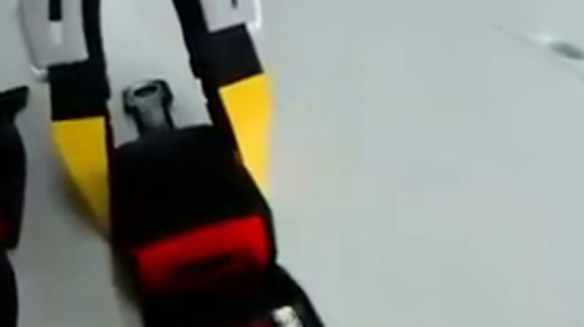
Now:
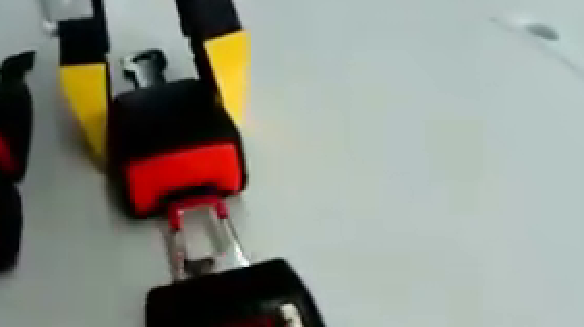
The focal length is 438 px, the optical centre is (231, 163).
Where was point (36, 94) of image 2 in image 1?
[28, 143]
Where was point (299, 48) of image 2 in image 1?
[318, 80]
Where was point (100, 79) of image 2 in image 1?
[99, 134]
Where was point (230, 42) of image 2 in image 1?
[249, 87]
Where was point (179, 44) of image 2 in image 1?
[188, 83]
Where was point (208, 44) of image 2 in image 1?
[223, 90]
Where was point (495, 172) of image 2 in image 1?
[541, 222]
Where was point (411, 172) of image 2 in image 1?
[454, 230]
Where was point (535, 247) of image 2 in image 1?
out of view
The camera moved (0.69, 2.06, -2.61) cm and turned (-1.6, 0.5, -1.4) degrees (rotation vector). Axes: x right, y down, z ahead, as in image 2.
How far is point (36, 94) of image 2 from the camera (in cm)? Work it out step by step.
Same point in image 1: (28, 143)
Lens distortion: too large to triangulate
Depth ≈ 26.0 cm
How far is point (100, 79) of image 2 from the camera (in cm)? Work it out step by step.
Same point in image 1: (99, 134)
Lens distortion: too large to triangulate
Depth ≈ 18.3 cm
